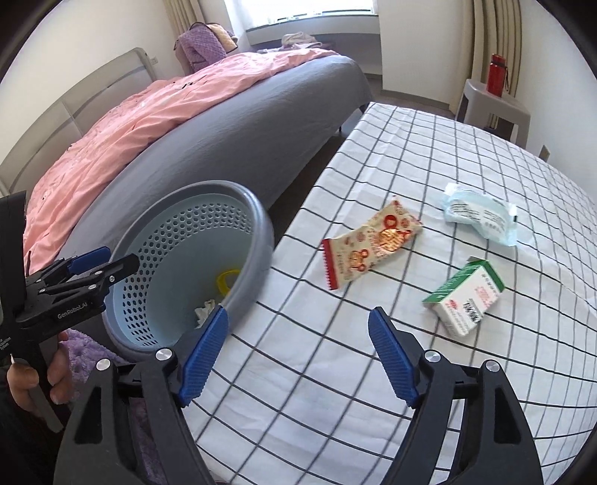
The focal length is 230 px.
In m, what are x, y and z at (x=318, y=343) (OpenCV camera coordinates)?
(0.017, 0.079, 0.185)

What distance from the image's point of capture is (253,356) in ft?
0.592

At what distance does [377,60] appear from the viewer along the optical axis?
155.3 cm

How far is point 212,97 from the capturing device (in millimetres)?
490

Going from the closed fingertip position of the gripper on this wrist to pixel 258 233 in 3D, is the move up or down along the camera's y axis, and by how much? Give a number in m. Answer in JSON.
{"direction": "up", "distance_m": 0.053}

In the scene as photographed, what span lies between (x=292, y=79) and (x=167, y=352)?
768 millimetres

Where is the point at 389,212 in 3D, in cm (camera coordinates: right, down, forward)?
(9.4, -3.9, 22.4)

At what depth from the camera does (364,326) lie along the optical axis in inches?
7.36

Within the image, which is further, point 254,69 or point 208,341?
point 254,69

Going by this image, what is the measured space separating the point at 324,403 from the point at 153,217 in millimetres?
356

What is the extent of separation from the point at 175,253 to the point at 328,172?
0.300 meters

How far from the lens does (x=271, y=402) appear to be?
15.9 centimetres

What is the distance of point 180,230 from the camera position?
36.5 cm

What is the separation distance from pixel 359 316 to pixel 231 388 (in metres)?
0.130

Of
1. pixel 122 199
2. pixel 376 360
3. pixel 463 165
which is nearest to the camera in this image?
pixel 376 360

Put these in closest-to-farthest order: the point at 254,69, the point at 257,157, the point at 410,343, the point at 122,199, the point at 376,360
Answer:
the point at 410,343
the point at 376,360
the point at 122,199
the point at 257,157
the point at 254,69

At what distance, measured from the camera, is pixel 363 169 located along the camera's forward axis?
29.7cm

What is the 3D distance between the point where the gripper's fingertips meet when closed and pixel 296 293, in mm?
82

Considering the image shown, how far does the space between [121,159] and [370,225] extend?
549 millimetres

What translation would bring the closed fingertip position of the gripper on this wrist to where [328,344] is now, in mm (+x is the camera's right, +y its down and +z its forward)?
(24, 44, 54)

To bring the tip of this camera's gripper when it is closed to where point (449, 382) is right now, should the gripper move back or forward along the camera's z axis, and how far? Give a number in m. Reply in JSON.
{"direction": "back", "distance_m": 0.075}

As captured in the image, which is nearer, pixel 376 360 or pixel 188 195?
pixel 376 360

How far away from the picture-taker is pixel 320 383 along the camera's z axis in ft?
0.540

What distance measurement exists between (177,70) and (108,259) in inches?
89.10

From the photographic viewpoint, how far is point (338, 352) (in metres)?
0.178

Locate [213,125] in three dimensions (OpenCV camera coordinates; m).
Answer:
(-0.194, -0.283, 0.440)

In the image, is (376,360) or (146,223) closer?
(376,360)
